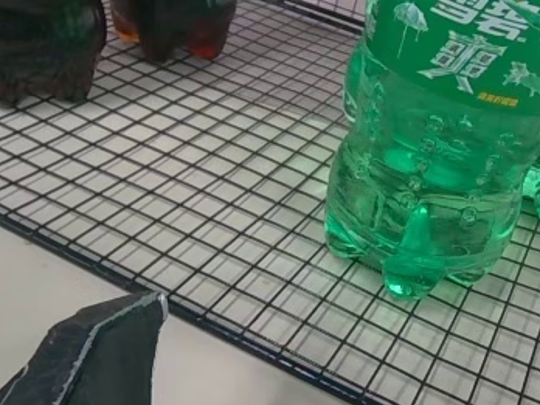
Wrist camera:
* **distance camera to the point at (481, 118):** 16.0 centimeters.
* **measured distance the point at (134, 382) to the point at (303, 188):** 17.4 centimeters.
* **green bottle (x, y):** (486, 61)
